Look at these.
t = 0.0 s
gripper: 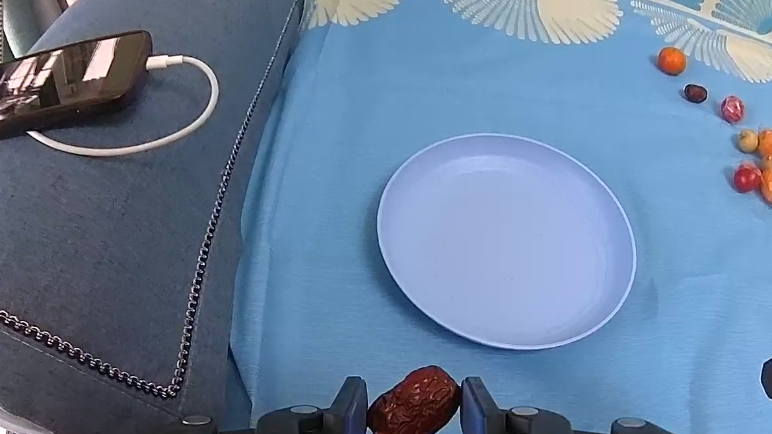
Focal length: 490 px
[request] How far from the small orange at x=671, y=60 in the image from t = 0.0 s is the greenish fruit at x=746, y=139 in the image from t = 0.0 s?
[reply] 14.1 cm
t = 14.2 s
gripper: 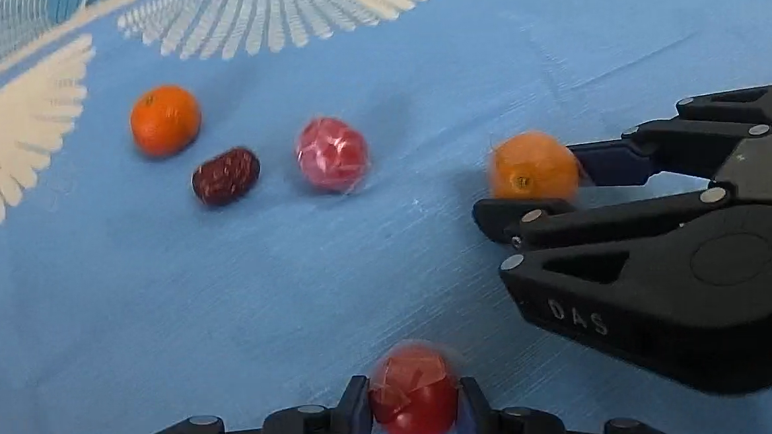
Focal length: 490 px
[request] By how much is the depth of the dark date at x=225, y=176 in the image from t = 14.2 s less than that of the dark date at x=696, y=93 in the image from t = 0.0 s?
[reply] 29.8 cm
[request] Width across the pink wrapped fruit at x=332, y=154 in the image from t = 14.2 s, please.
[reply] 3.1 cm
